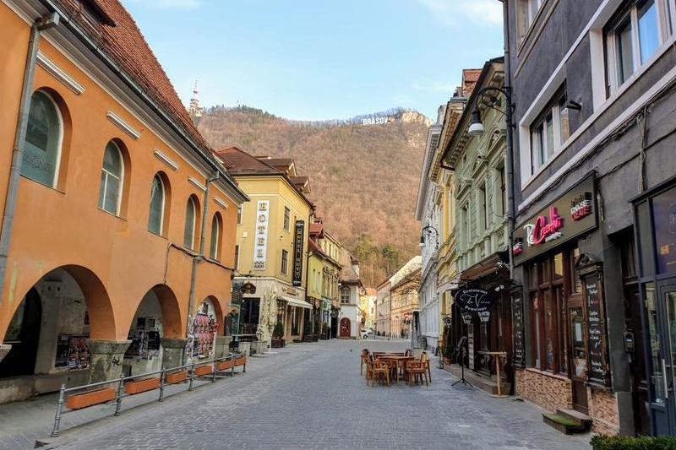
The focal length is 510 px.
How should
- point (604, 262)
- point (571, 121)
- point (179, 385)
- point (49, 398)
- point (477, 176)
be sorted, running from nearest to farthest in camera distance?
point (604, 262) → point (571, 121) → point (49, 398) → point (179, 385) → point (477, 176)

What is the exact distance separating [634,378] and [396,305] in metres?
72.6

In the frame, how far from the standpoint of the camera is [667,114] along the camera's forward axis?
637 centimetres

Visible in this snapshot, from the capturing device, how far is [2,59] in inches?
298

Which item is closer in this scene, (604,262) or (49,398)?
(604,262)

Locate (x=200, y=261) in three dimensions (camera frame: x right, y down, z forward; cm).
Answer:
(-439, 116, 1625)

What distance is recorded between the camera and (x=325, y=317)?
183 feet

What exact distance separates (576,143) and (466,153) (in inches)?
435

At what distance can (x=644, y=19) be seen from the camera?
749 cm

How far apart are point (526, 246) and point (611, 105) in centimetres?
469

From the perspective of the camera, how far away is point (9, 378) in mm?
11055

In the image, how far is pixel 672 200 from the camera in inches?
246

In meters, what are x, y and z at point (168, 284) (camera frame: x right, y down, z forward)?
(-4.69, 1.64, 14.07)

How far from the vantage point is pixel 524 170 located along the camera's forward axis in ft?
41.5

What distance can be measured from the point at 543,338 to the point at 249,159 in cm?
3048

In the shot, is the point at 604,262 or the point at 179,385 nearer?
the point at 604,262

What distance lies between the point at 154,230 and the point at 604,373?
10.9 metres

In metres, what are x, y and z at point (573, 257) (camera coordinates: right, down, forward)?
(4.53, 0.63, 9.79)

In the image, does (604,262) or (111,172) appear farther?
(111,172)

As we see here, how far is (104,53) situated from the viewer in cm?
997

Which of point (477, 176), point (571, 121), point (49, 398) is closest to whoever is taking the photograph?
point (571, 121)

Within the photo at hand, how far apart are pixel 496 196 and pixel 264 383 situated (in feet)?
29.1

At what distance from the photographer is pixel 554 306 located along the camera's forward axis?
10.6 metres
